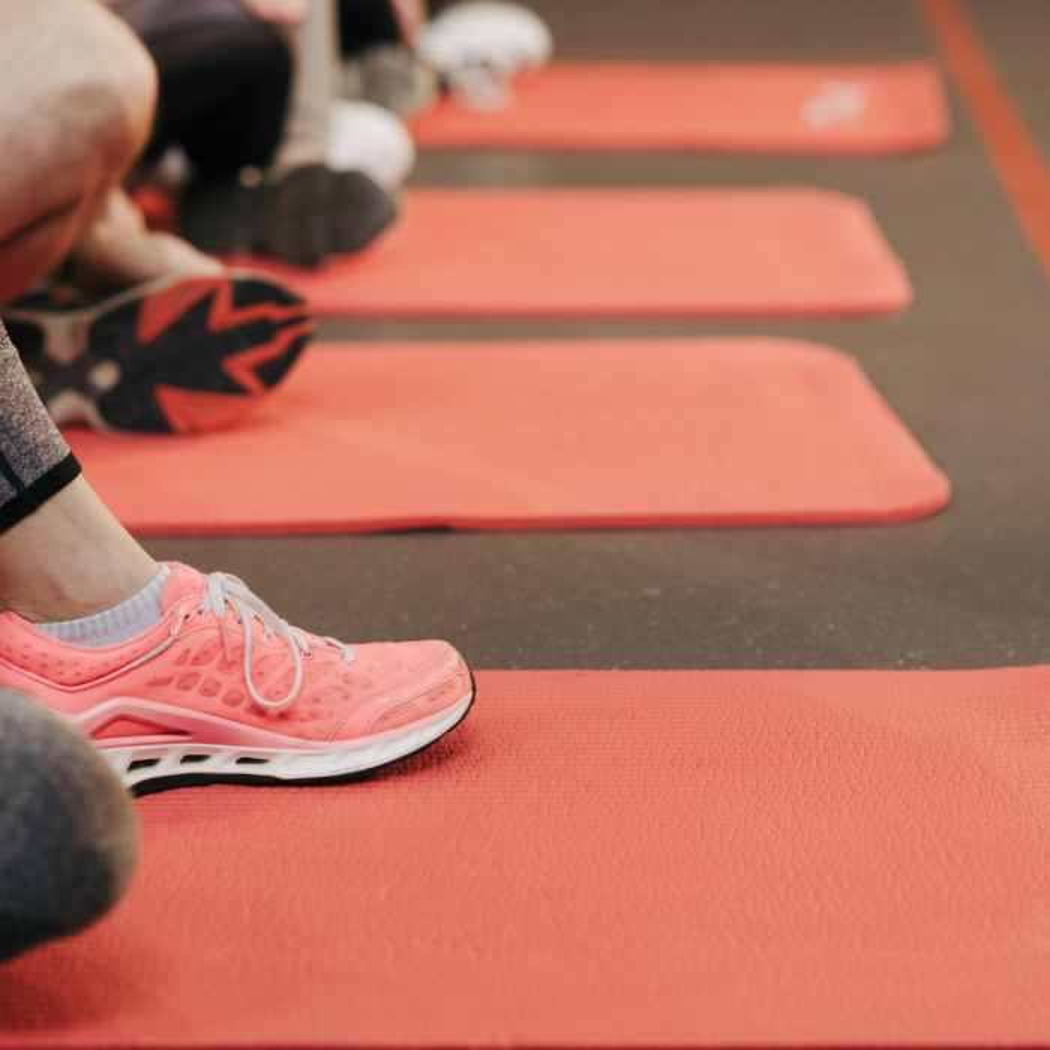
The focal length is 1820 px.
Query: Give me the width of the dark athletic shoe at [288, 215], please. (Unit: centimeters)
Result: approx. 10.0 centimeters
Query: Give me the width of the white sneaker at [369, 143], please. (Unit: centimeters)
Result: approx. 9.4 centimeters
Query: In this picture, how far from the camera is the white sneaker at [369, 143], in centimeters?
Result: approx. 236.0 centimeters
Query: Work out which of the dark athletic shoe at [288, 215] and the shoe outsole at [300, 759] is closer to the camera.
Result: the shoe outsole
